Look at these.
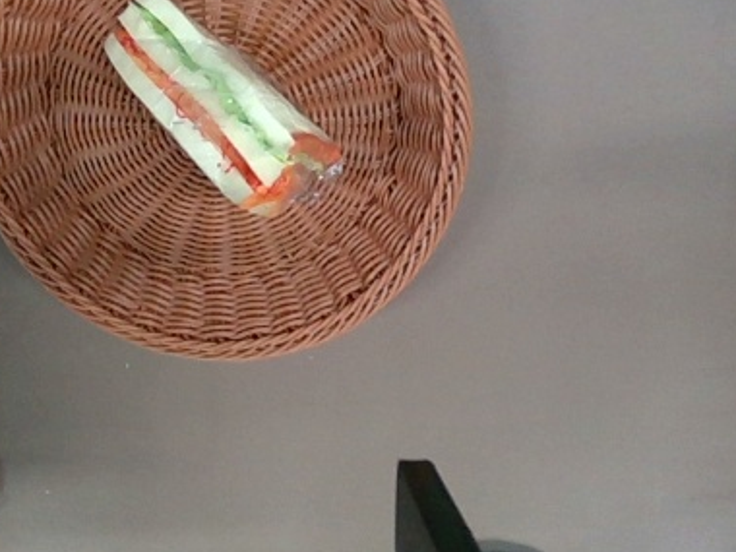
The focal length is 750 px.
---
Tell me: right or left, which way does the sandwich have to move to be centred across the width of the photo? Right
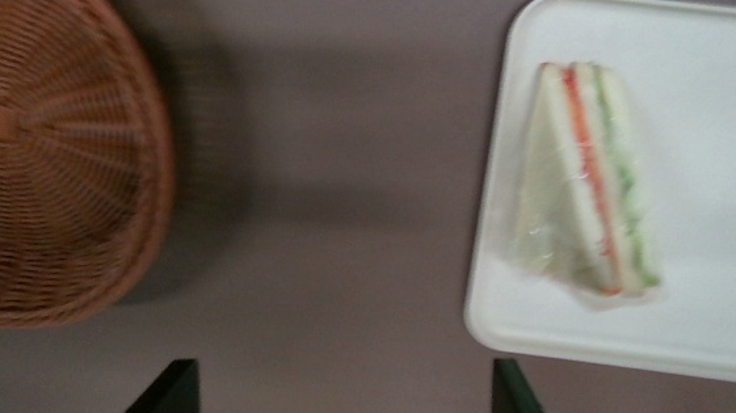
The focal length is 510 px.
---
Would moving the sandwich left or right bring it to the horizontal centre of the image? Left
